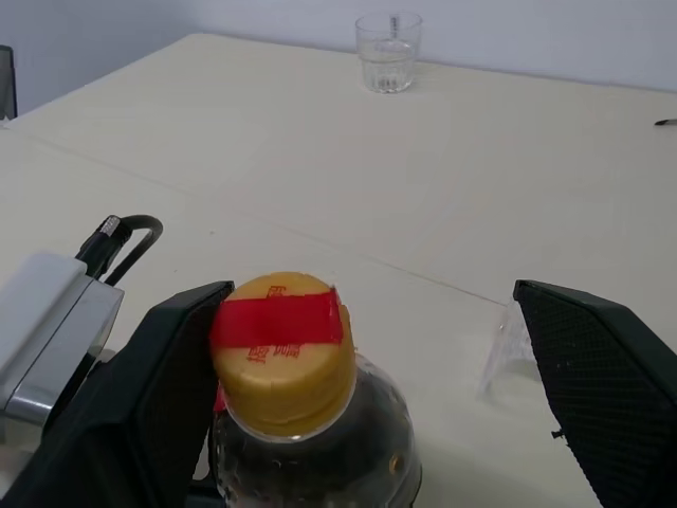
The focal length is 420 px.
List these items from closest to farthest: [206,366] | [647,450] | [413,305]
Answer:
[647,450], [206,366], [413,305]

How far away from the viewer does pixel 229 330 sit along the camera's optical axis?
83 millimetres

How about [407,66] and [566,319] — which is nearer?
[566,319]

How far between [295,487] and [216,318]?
4.4 centimetres

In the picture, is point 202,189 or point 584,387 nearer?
point 584,387

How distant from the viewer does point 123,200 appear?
418 millimetres

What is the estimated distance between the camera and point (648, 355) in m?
0.07

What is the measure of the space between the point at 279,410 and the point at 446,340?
220 millimetres

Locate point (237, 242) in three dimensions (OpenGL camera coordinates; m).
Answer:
(-0.088, 0.009, -0.362)

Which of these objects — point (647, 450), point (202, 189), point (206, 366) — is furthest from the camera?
point (202, 189)

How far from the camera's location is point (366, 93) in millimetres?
554

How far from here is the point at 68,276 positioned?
0.11 m

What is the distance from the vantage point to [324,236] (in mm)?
362

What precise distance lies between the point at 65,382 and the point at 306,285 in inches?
2.72

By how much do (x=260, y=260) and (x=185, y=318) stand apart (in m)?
0.27

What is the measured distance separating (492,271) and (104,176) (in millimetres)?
411

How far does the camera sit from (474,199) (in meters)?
0.38

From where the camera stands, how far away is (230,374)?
7.7 cm

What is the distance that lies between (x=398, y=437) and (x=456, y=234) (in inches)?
10.45

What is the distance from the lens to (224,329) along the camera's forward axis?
0.271 feet

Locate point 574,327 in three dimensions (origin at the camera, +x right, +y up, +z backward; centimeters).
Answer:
(4.5, -1.4, -7.9)

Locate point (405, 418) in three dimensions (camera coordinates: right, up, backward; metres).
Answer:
(0.019, -0.046, -0.117)
